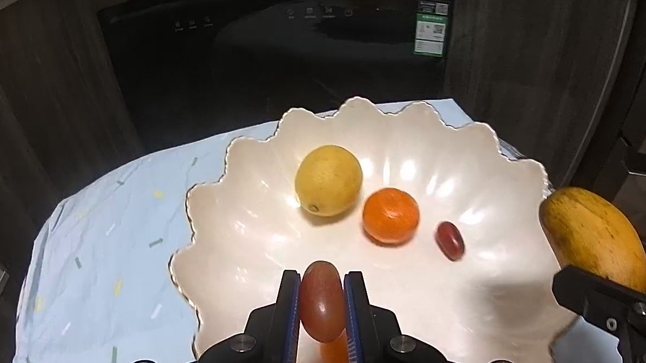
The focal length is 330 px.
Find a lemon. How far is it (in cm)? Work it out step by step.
Location: (330, 172)
Endpoints: (319, 215), (337, 145)
Size in pixels = √((337 − 319)² + (215 − 145)²) = 72 px
Real size ≈ 5.7 cm
Distance = focal length × real size ÷ size in pixels = 330 × 5.7 ÷ 72 = 26.1 cm
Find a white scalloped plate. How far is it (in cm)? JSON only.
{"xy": [489, 306], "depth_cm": 21.3}
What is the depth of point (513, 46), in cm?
39.6
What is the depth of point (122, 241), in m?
0.28
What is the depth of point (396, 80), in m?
0.48
